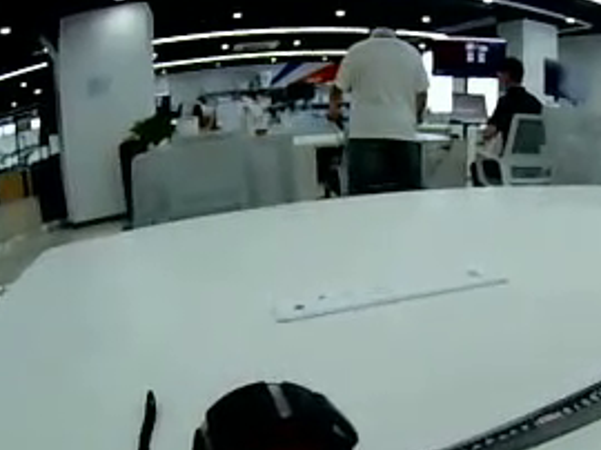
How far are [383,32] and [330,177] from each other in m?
1.398

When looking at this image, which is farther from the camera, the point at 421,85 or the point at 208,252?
the point at 421,85

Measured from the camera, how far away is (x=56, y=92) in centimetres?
508.7

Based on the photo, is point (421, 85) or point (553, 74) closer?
point (421, 85)

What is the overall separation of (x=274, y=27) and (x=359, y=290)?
6.856m

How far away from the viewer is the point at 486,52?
4106 millimetres

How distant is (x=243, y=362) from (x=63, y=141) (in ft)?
18.422

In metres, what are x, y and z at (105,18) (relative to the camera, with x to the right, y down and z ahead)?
(-2.518, -2.570, 5.096)

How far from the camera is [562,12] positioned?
225.68 inches

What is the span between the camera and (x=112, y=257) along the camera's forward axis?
0.819m

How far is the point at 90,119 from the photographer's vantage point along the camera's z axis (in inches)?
205.59

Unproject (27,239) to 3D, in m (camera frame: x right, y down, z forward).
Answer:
(-3.207, -0.008, 4.844)

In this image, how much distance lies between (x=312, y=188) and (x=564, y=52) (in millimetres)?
5626

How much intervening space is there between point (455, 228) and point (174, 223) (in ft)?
1.930

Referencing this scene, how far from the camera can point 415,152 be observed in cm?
328.8

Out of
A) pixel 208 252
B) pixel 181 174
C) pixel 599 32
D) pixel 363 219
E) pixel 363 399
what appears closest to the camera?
pixel 363 399

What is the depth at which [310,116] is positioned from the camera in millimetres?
4952

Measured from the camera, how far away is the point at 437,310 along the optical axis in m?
0.478

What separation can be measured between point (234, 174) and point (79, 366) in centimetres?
85.3

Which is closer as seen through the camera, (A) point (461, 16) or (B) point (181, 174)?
(B) point (181, 174)

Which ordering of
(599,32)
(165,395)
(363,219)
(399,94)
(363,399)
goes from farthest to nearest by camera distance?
(599,32), (399,94), (363,219), (165,395), (363,399)

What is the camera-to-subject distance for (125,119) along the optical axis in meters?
5.392

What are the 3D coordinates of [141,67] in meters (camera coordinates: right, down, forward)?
(-2.027, -1.951, 5.380)
